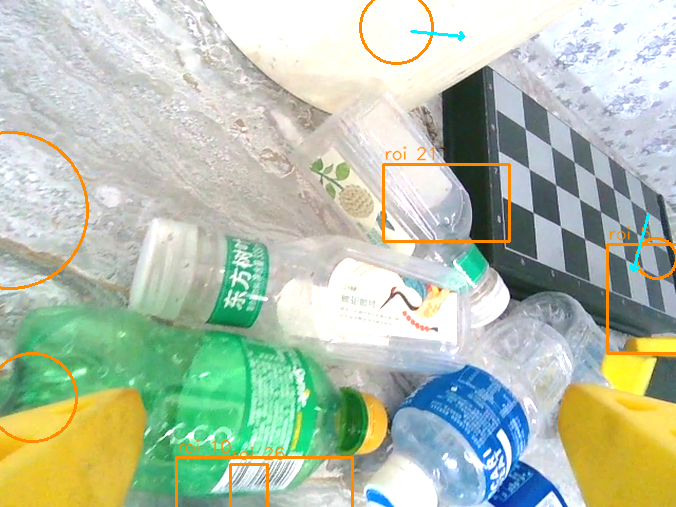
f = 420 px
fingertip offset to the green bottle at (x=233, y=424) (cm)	left 3.9; down 4.1; forward 3.2
